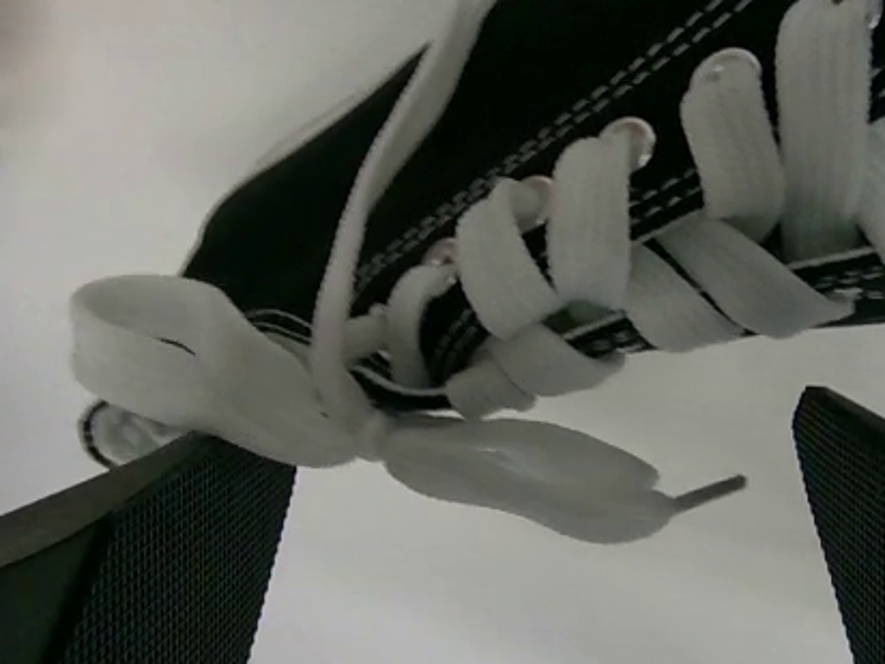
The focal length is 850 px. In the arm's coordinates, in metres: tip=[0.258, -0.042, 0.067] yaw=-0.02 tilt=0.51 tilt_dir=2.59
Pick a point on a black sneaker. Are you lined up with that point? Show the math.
Black sneaker: pixel (787, 97)
Spot straight below the gripper: (659, 251)
Error right in the image ≈ 0.032 m
Error up in the image ≈ 0.062 m
Image right, in the arm's axes = (cos(yaw), sin(yaw)) = (cos(-0.02), sin(-0.02)) = (1.000, -0.020)
Image up, in the arm's axes = (-sin(yaw), cos(yaw)) = (0.020, 1.000)
Move = error right · image right + error up · image up = 0.032 · (1.000, -0.020) + 0.062 · (0.020, 1.000) = (0.033, 0.061) m
Goal = tip + move = (0.258, -0.042) + (0.033, 0.061) = (0.291, 0.019) m
Distance to move = √(0.033² + 0.061²) = 0.069 m
Lined up (within 0.02 m)? 0.069 ≥ 0.02, so no
